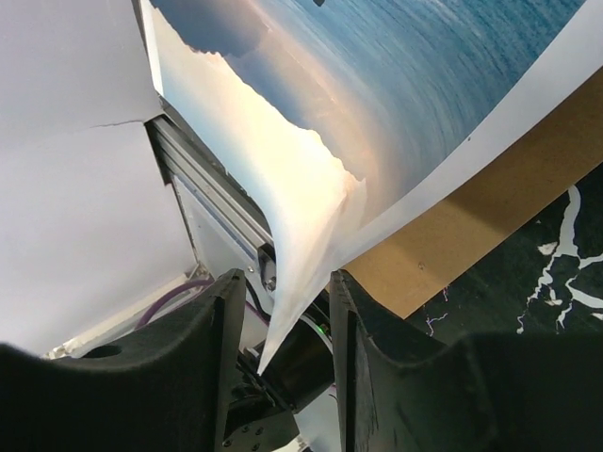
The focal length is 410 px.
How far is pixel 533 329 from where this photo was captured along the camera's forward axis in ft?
0.54

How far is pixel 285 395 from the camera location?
29.3cm

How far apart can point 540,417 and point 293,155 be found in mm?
225

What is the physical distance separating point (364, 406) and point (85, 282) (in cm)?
57.2

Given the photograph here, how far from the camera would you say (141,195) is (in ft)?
1.74

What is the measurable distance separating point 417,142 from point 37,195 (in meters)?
0.43

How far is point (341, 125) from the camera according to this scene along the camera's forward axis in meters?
0.20

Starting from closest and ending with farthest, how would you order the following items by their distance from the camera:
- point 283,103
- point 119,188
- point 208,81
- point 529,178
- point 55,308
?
point 529,178
point 283,103
point 208,81
point 119,188
point 55,308

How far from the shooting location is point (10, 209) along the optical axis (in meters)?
0.43

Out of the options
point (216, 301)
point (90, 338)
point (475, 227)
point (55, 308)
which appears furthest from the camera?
point (90, 338)

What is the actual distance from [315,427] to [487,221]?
1.693 ft

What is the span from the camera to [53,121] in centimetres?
40.8

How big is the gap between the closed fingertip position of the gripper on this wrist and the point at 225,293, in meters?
0.04

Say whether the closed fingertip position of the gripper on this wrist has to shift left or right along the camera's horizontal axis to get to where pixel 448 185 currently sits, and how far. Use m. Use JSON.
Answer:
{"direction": "right", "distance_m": 0.065}

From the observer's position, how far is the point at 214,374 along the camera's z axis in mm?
100

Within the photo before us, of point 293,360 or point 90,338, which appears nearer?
point 293,360

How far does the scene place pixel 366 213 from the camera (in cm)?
21.6

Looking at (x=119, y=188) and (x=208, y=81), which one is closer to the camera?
(x=208, y=81)

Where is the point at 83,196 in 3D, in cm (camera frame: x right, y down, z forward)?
(-25.4, -3.5, 47.7)

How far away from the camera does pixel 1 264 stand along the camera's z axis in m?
0.46

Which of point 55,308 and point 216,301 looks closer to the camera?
point 216,301

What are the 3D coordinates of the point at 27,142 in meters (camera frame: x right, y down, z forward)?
(-0.270, -0.082, 0.403)

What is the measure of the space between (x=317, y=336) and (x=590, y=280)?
8.49 inches

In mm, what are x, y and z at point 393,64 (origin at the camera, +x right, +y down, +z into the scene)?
(35, -62, 156)

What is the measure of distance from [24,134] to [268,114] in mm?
293

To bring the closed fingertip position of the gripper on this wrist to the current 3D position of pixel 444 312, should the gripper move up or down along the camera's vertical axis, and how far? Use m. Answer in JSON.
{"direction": "down", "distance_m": 0.025}

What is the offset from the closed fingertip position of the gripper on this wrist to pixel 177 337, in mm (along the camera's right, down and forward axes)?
(-19, 3, -67)
